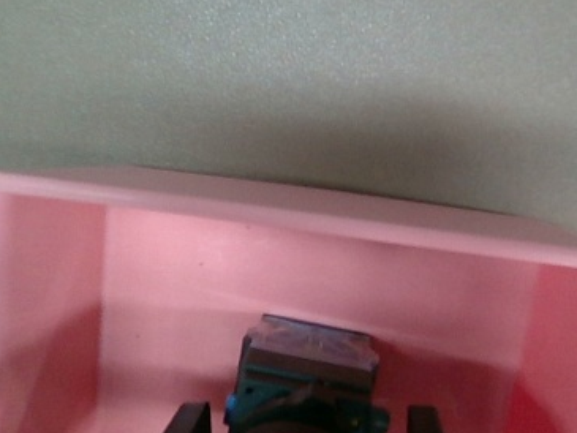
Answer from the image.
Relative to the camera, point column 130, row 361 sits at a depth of 19.2 centimeters.
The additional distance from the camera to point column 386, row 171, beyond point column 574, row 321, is 2.5 centimeters.
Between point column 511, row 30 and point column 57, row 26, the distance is 12.6 centimeters.
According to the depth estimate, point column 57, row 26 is 17.6 centimeters from the camera.
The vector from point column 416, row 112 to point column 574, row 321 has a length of 7.0 centimeters.
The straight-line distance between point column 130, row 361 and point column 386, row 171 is 9.6 centimeters.
